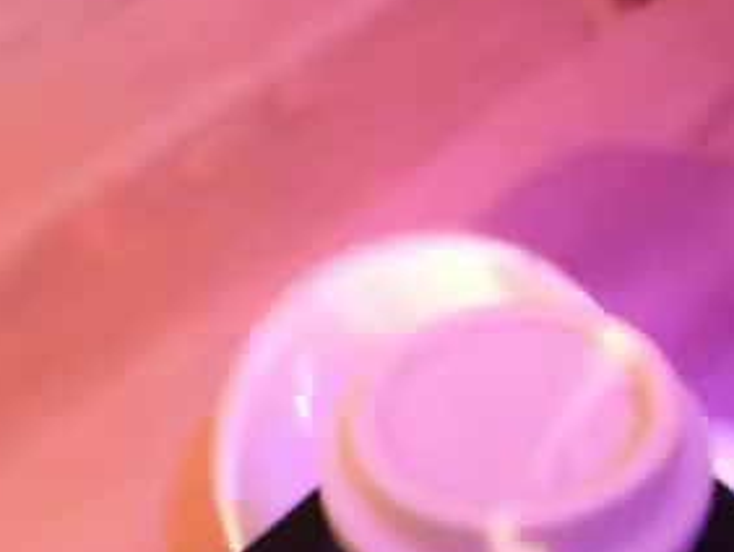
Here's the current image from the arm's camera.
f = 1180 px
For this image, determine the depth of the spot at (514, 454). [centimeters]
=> Close to 9.5 cm.
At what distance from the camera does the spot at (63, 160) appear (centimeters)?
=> Estimated at 33.1 cm.
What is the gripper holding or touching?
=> It seems to be holding a pale, round object with a raised rim.
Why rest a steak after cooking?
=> Resting helps the steak keep more of its juices when it is cut.
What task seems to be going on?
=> Gripping or moving a round object
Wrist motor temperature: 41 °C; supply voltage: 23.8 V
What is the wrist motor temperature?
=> The wrist motor temperature is 41 °C.
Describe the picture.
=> A blurry close-up under pink and purple light shows a pale round object with a raised rim between dark gripper parts, with a shiny pale disc-like shape behind it.
